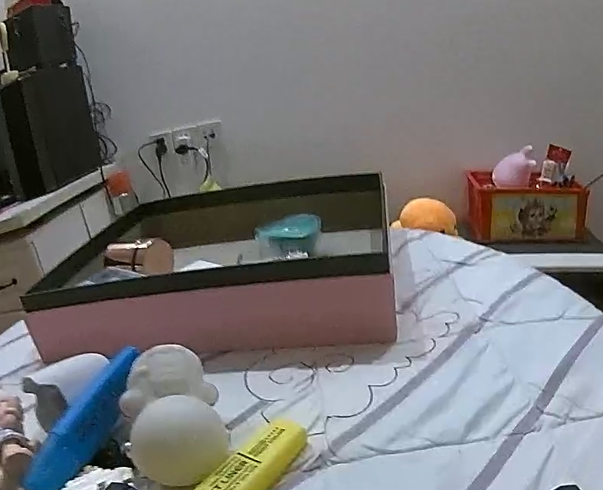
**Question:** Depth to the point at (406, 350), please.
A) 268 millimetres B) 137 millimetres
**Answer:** A

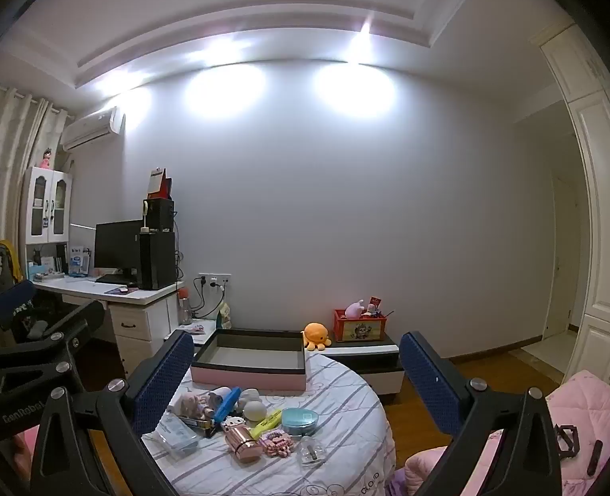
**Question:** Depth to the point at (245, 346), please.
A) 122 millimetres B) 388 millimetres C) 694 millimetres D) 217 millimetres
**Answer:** C

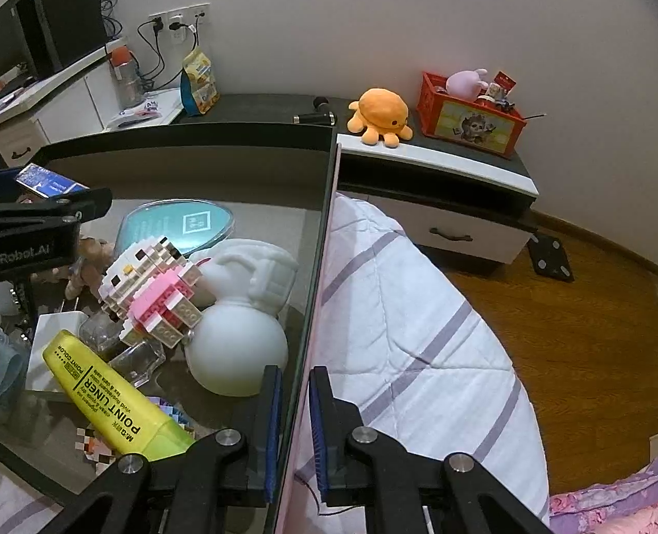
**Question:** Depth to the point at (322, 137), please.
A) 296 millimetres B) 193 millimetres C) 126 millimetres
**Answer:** B

